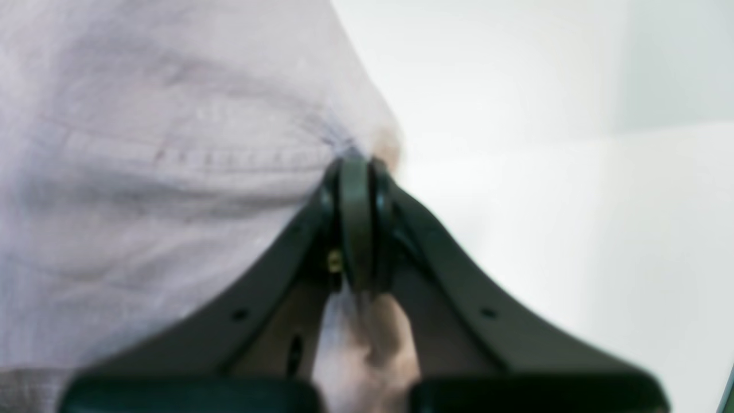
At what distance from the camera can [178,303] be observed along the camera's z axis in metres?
0.123

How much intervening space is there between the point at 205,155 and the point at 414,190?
8.5 centimetres

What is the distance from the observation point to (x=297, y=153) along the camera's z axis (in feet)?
0.407

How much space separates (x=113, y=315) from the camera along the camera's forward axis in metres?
0.124

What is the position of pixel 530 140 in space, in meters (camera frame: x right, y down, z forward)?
(0.071, -0.029, 0.137)

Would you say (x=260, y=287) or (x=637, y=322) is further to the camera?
(x=637, y=322)

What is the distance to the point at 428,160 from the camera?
0.134 meters

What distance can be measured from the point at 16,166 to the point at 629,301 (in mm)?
261

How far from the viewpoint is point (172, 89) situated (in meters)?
0.124

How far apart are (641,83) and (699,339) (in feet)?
0.390

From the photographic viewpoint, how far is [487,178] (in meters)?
0.135

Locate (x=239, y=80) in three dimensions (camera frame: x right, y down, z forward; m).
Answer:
(-0.050, -0.050, 0.124)

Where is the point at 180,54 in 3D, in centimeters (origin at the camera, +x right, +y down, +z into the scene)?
(-7.3, -5.9, 12.2)

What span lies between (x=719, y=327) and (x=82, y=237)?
0.278 metres

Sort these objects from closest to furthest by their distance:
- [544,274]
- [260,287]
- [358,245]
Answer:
[260,287], [358,245], [544,274]

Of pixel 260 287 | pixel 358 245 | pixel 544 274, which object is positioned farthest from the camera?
pixel 544 274

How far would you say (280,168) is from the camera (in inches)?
4.81

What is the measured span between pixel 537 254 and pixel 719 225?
89 mm

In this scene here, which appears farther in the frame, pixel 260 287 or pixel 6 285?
pixel 6 285

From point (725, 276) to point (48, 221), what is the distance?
292 millimetres

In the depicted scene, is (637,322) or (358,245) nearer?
(358,245)

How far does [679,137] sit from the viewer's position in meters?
0.141

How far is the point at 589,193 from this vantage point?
0.137 m
